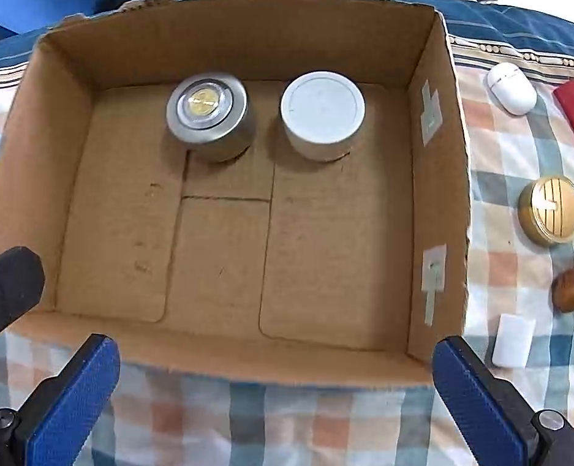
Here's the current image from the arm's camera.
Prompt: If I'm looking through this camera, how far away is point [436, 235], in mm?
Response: 240 millimetres.

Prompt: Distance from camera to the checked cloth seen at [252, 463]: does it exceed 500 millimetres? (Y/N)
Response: N.

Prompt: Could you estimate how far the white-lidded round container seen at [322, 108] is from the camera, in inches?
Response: 11.0 inches.

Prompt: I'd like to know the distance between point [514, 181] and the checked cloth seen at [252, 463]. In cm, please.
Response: 34.0 centimetres.

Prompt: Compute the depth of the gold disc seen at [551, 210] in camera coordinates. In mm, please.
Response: 272 millimetres.

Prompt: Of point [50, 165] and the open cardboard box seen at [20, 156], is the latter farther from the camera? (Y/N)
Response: N.

